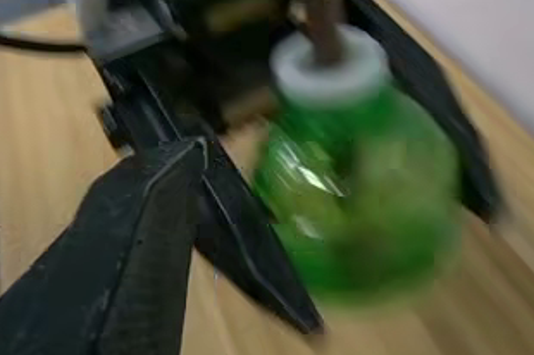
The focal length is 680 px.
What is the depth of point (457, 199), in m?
0.139
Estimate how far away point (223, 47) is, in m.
0.166
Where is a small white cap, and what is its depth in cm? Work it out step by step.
Position in the image: (360, 76)
Opposite edges: (274, 76), (387, 59)
Apparent size = √((387 − 274)² + (76 − 59)²) = 114 px
True size ≈ 2.1 cm
Distance = focal length × true size / apparent size = 680 × 2.1 / 114 = 12.5 cm
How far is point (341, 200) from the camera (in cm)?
12.8
